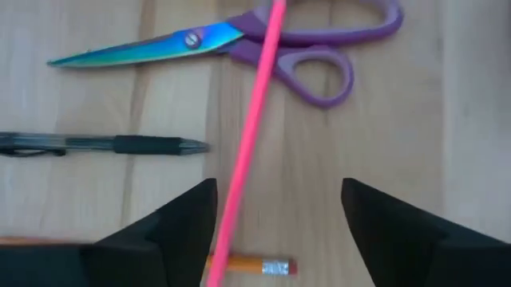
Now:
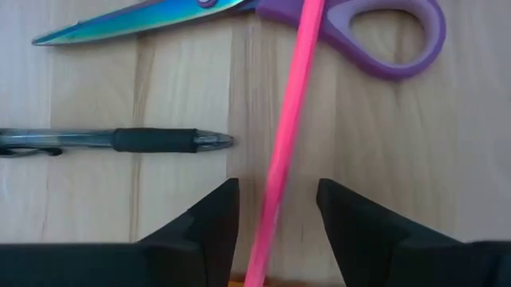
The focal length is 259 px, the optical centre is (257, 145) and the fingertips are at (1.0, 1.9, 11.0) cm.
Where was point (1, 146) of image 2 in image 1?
[10, 147]
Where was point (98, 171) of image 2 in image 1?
[97, 169]
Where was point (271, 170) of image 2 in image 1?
[235, 170]
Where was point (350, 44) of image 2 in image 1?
[293, 81]
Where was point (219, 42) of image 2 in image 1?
[200, 75]
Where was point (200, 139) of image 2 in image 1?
[183, 145]
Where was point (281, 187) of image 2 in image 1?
[242, 184]
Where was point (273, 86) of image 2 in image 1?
[239, 108]
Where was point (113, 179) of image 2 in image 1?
[110, 175]
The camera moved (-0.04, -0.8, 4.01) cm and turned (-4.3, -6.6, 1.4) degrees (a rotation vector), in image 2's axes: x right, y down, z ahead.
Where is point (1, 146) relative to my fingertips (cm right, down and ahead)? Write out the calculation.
In image 1: (10, 147)
Lens distortion: small
With the camera's turn undone = (10, 147) rotated by (4.3, 6.6, -1.4) degrees = (61, 133)
Parallax in x = 61 - 1 = 60 px
Pixels from centre = 61 - 257 = -196 px
Depth = (focal length * move right - pixels from centre * move ahead) / parallax = (259 * (-0.04) - (-196) * 4.01) / 60 = (-10.36 - (-785.96)) / 60 = 775.6 / 60 = 12.9 cm
Right of the camera ≈ -12.9 cm
Down from the camera ≈ 0.0 cm
Offset = (right, down, depth) - fingertips = (-12.9, 0.0, 12.9) - (1.0, 1.9, 11.0) = (-13.9, -1.9, 1.9) cm
Would closing now pinch that exact spot? no
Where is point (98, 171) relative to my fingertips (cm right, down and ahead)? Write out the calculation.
In image 1: (97, 169)
Lens distortion: small
With the camera's turn undone = (97, 169) rotated by (4.3, 6.6, -1.4) degrees = (137, 152)
Parallax in x = 137 - 98 = 39 px
Pixels from centre = 137 - 257 = -120 px
Depth = (focal length * move right - pixels from centre * move ahead) / parallax = (259 * (-0.04) - (-120) * 4.01) / 39 = (-10.36 - (-481.2)) / 39 = 470.84 / 39 = 12.1 cm
Right of the camera = (x - centre x) * depth / focal length = (98 - 257) * 12.1 / 259 = -7.4 cm
Down from the camera = (y - centre y) * depth / focal length = (171 - 145) * 12.1 / 259 = 1.2 cm
Offset = (right, down, depth) - fingertips = (-7.4, 1.2, 12.1) - (1.0, 1.9, 11.0) = (-8.4, -0.7, 1.1) cm
Would closing now pinch that exact spot? no
